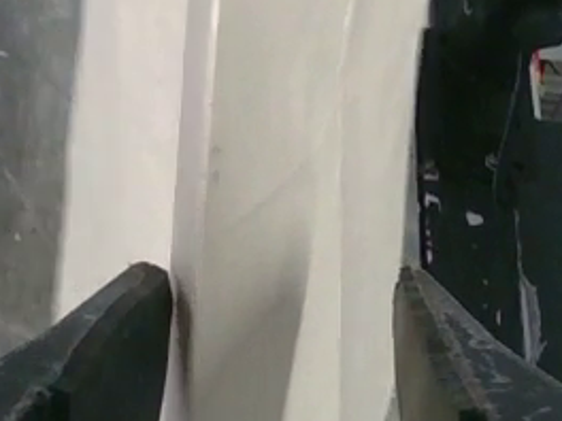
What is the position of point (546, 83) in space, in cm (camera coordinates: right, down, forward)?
(19.2, -9.2, 65.5)

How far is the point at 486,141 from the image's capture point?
0.624m

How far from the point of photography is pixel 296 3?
0.497 ft

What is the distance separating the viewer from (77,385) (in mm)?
96

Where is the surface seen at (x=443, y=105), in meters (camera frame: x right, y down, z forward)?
(0.113, -0.073, 0.627)

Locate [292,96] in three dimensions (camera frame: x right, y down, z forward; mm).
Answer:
(2, -19, 154)

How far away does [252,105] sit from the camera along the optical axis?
0.145 meters

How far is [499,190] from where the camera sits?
2.021 feet

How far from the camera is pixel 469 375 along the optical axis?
9.7 centimetres

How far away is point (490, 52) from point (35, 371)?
53.4cm

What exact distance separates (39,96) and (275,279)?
0.474 metres

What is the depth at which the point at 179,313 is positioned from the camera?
0.466ft

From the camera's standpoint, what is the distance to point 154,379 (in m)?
0.131

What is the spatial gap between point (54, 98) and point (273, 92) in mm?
478

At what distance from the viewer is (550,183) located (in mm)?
624
